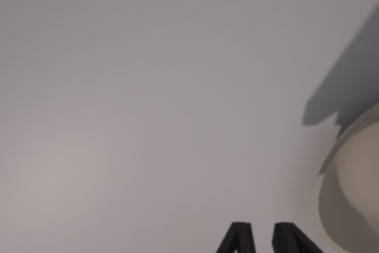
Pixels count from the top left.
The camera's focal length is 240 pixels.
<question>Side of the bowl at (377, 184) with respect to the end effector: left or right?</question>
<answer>right</answer>
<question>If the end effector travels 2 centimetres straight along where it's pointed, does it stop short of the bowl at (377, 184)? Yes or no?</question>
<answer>yes</answer>
